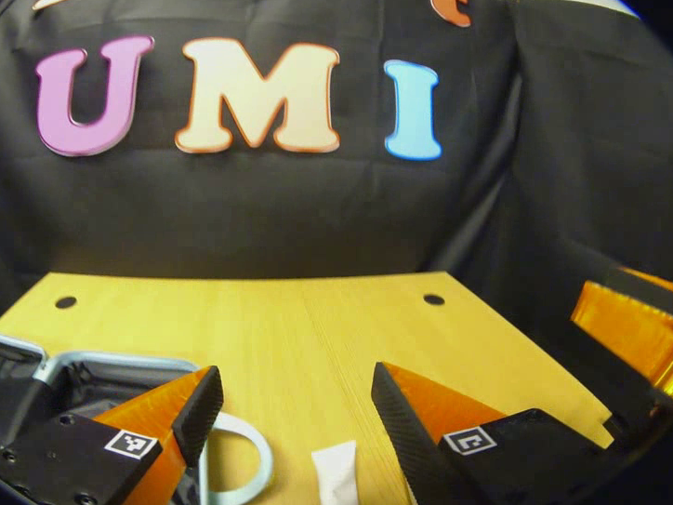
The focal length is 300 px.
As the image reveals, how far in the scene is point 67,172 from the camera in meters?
0.44

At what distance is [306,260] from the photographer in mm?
723

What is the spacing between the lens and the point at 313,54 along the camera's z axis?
52.2 cm

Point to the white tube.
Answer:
[338, 490]

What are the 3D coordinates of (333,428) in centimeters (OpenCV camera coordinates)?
(0.5, 26.0, 32.7)

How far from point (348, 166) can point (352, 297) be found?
335 mm

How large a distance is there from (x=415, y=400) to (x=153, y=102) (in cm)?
67.6

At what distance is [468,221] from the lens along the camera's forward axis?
0.83m

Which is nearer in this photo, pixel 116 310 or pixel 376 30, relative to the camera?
pixel 116 310

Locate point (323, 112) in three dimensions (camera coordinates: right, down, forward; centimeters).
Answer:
(-1.9, -34.7, 58.8)

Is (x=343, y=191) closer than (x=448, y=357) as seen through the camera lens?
No

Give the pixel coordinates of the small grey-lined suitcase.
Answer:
[64,406]

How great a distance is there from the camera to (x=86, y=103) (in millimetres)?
389

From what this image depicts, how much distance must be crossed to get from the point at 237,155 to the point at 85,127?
0.37 m

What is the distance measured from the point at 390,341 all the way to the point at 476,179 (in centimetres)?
58.8

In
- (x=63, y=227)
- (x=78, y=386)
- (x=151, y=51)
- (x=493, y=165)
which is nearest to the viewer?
(x=78, y=386)

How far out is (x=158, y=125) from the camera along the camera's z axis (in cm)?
47.9

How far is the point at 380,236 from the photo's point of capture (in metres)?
0.76

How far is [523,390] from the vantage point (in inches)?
15.29
